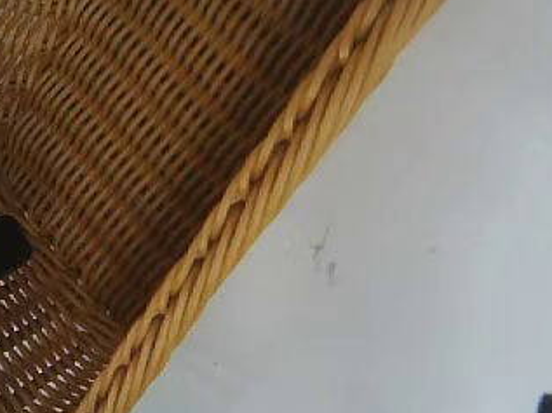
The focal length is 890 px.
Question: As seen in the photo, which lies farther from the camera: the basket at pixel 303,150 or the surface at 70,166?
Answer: surface at 70,166

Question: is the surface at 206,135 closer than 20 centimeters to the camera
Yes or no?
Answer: No

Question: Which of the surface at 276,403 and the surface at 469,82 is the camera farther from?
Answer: surface at 276,403

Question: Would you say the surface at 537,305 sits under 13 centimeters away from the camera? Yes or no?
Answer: No

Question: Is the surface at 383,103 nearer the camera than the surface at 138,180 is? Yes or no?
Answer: Yes

